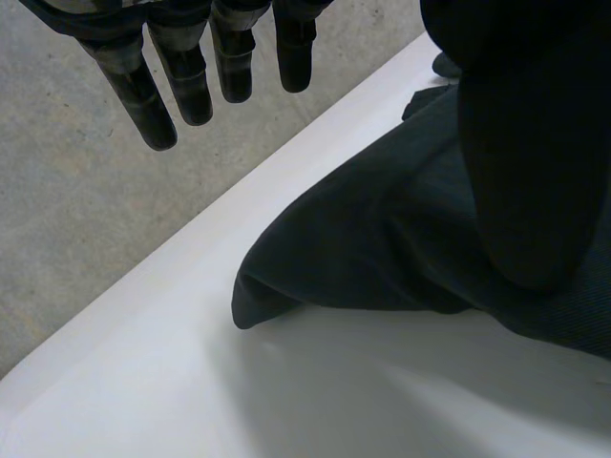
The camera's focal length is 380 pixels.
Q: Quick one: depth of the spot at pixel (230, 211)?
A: roughly 45.3cm
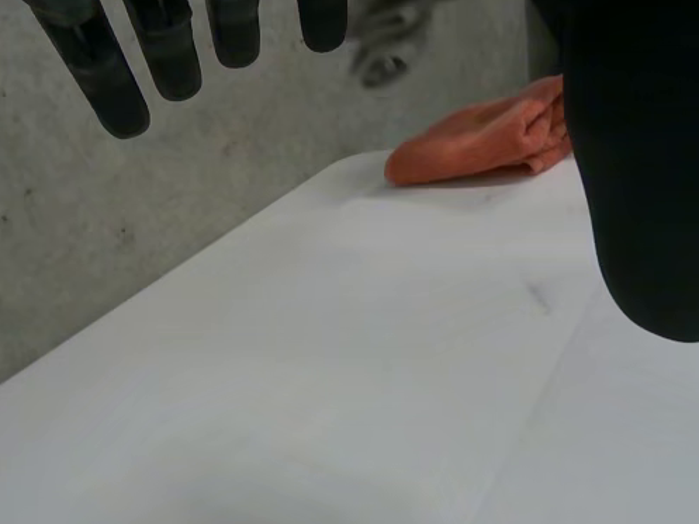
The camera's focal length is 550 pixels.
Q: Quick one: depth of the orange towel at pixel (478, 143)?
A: roughly 60.4cm
